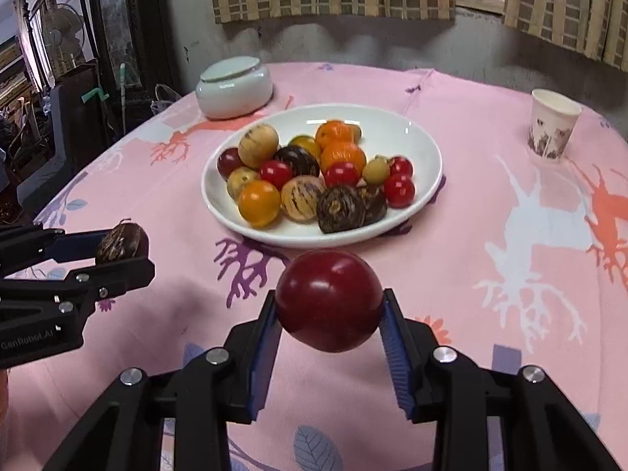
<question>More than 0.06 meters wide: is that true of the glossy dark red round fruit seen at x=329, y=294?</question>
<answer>nope</answer>
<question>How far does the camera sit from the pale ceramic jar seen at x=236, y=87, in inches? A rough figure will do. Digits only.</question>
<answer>17</answer>
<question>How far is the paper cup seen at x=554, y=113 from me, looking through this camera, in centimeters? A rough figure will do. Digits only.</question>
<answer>28</answer>
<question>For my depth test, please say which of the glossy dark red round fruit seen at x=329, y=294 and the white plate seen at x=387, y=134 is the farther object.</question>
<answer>white plate</answer>
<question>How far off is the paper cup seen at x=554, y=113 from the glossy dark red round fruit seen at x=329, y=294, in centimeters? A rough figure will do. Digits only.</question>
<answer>35</answer>
